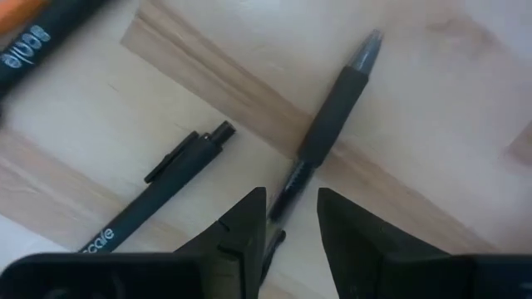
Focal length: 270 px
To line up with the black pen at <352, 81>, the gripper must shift right.
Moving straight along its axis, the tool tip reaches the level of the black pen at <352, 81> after 0.5 inches.
